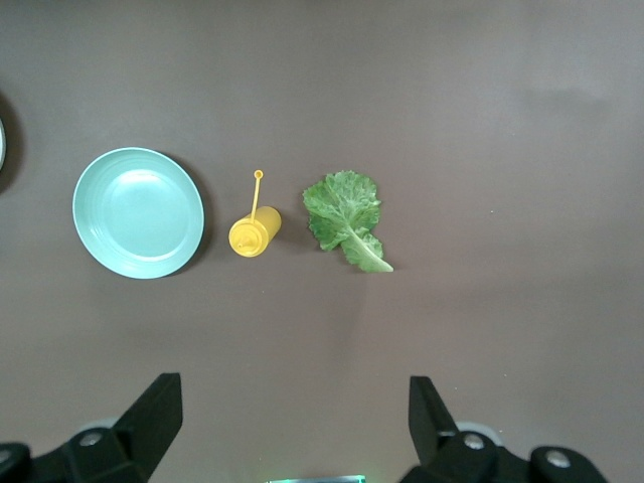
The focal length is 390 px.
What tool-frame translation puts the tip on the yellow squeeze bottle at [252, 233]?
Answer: 71 mm to the left, 36 mm up and 302 mm forward, relative to the hand.
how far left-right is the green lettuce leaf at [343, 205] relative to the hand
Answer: For the green lettuce leaf at [343, 205]: 44 mm to the right.
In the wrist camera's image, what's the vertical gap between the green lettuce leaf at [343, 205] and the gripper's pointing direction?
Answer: Offset is 66 mm up.
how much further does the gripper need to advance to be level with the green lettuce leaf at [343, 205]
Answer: That'd be 433 mm.
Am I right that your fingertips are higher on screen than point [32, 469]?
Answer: Yes.
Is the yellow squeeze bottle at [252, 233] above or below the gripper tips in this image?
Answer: The yellow squeeze bottle at [252, 233] appears above the gripper tips in the image.
